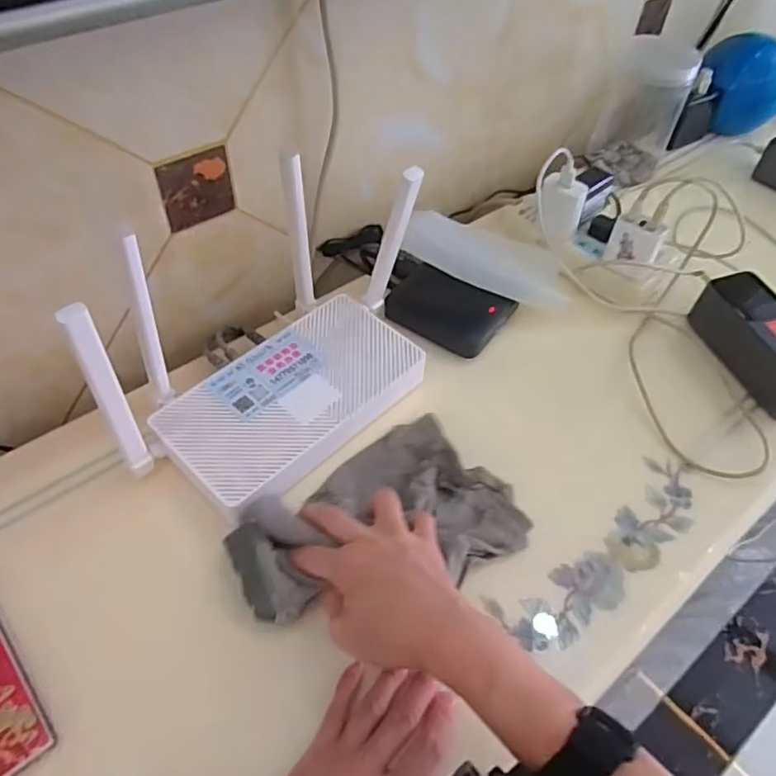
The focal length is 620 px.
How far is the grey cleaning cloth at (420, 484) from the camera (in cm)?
44.4
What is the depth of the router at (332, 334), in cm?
45.2
